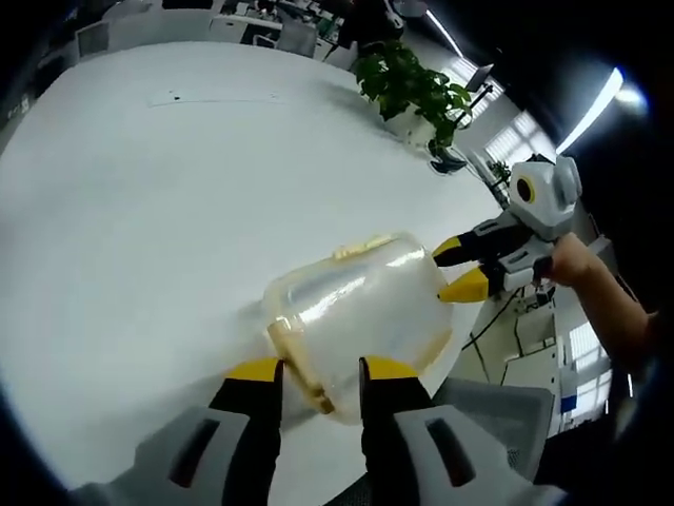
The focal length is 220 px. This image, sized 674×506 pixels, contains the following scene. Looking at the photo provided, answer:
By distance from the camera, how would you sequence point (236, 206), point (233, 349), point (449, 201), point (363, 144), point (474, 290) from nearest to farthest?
point (233, 349)
point (474, 290)
point (236, 206)
point (363, 144)
point (449, 201)

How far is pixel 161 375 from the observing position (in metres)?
0.113

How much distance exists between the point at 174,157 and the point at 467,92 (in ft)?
2.437

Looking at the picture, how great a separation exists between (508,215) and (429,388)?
24.0 centimetres

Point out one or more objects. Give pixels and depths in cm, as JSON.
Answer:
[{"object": "big white desk", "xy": [158, 200], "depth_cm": 17.0}, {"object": "yellow latch", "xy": [298, 364], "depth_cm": 10.9}]

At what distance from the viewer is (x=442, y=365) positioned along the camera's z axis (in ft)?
0.860

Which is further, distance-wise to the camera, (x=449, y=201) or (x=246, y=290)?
(x=449, y=201)

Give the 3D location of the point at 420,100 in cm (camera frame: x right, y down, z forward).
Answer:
(24.4, -42.6, 47.6)

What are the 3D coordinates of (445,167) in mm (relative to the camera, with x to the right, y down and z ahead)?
(382, -294, 643)

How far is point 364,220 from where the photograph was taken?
1.005 feet

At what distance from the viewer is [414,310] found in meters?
0.180

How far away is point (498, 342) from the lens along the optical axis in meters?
2.013

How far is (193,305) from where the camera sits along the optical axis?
0.503 ft

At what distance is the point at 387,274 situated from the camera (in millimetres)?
181

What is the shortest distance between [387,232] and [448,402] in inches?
10.52

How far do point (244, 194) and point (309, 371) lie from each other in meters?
0.195

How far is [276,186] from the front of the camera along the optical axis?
25.5cm

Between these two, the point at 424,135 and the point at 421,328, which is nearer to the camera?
the point at 421,328
